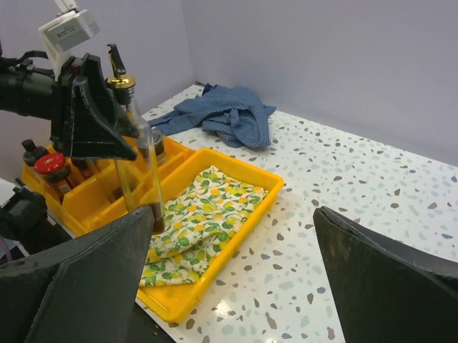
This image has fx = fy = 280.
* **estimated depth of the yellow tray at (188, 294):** 0.461 m
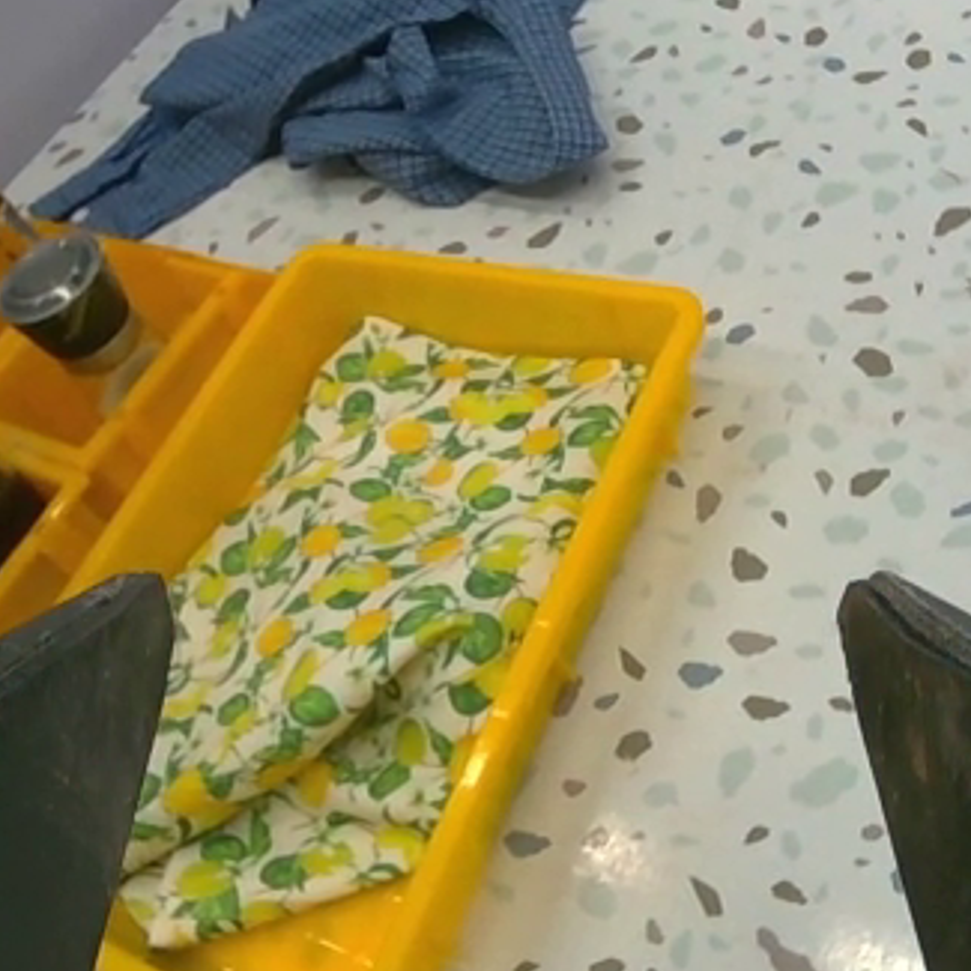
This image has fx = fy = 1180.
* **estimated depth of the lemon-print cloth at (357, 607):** 0.514 m
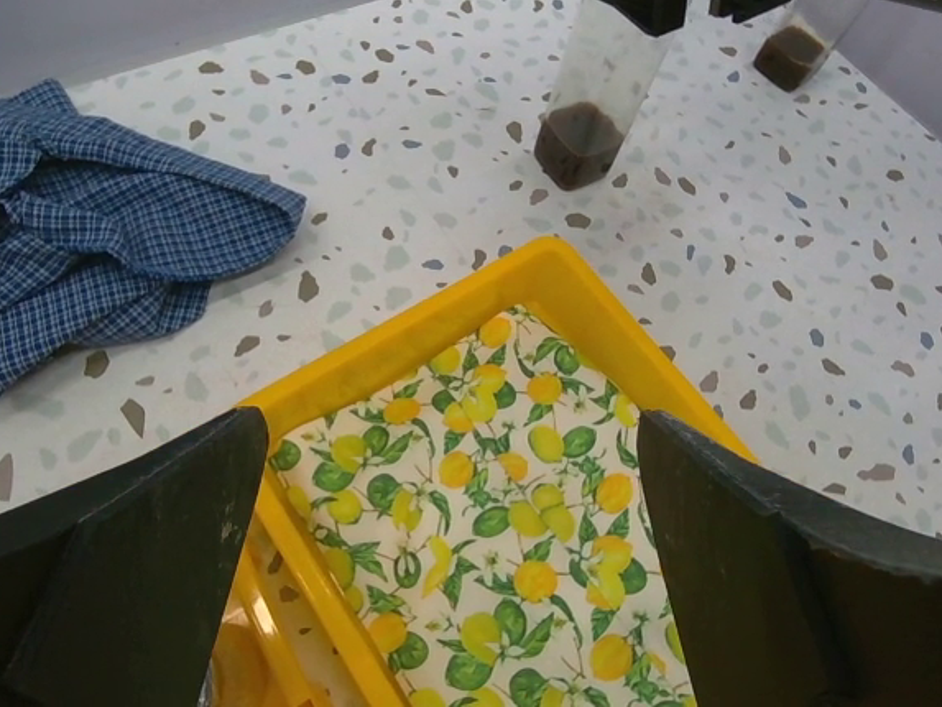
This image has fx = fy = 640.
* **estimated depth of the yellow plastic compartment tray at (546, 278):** 0.436 m
